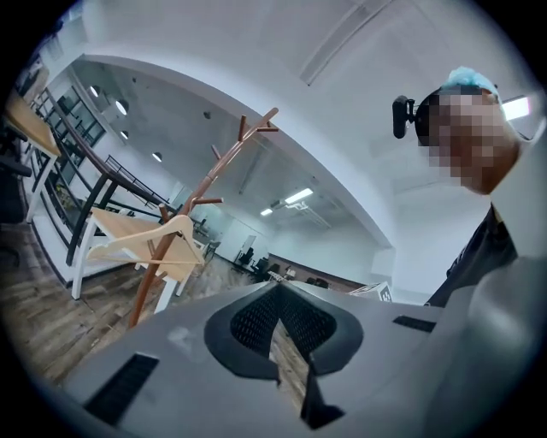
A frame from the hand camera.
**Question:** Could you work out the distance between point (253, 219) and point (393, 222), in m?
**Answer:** 4.82 m

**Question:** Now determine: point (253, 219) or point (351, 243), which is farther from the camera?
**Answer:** Point (253, 219)

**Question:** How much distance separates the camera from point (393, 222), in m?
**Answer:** 1.76 m

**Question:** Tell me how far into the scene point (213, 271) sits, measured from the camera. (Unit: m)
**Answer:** 3.21 m

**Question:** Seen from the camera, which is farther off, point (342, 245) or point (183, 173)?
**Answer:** Point (183, 173)

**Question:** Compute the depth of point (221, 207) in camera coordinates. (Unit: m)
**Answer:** 5.12 m

